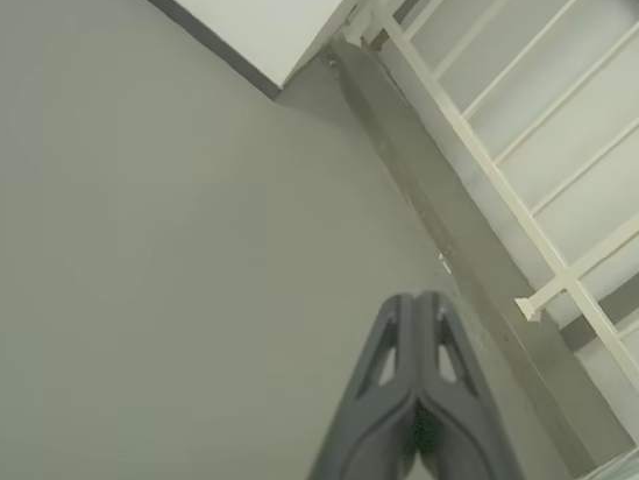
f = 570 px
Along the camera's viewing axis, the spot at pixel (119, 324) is 85.7 cm out.
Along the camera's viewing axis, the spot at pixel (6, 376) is 72.4 cm out.
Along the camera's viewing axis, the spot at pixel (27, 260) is 83.1 cm out.
